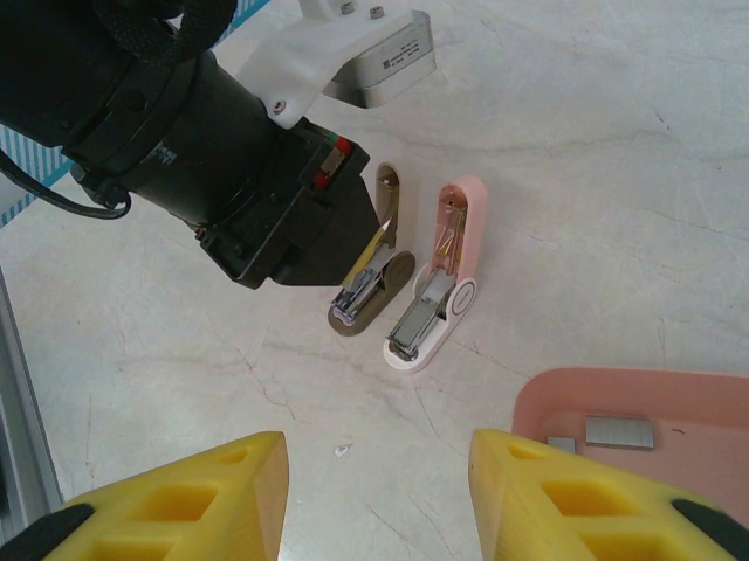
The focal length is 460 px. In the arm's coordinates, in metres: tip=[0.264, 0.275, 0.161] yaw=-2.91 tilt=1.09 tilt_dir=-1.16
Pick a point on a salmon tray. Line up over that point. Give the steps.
Salmon tray: pixel (610, 379)
Where the gripper would land: (481, 532)
Error right in the picture ≈ 0.065 m
Error up in the picture ≈ 0.049 m
Picture right, in the arm's axes = (cos(yaw), sin(yaw)) = (cos(-2.91), sin(-2.91)) = (-0.973, -0.230)
Picture up, in the arm's axes = (-sin(yaw), cos(yaw)) = (0.230, -0.973)
Move = error right × picture right + error up × picture up = 0.065 × (-0.973, -0.230) + 0.049 × (0.230, -0.973) = (-0.052, -0.063) m
New position = tip + move = (0.264, 0.275) + (-0.052, -0.063) = (0.212, 0.212) m
Distance to move = √((-0.052)² + (-0.063)²) = 0.082 m
Lined up already (within 0.02 m)? 0.082 ≥ 0.02, so no
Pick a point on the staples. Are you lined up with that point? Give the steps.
Staples: pixel (619, 431)
Where the gripper would land: (481, 532)
Error right in the picture ≈ 0.068 m
Error up in the picture ≈ 0.036 m
Picture right, in the arm's axes = (cos(yaw), sin(yaw)) = (cos(-2.91), sin(-2.91)) = (-0.973, -0.230)
Picture up, in the arm's axes = (-sin(yaw), cos(yaw)) = (0.230, -0.973)
Move = error right × picture right + error up × picture up = 0.068 × (-0.973, -0.230) + 0.036 × (0.230, -0.973) = (-0.058, -0.051) m
New position = tip + move = (0.264, 0.275) + (-0.058, -0.051) = (0.206, 0.224) m
Distance to move = √((-0.058)² + (-0.051)²) = 0.077 m
Lined up (within 0.02 m)? 0.077 ≥ 0.02, so no
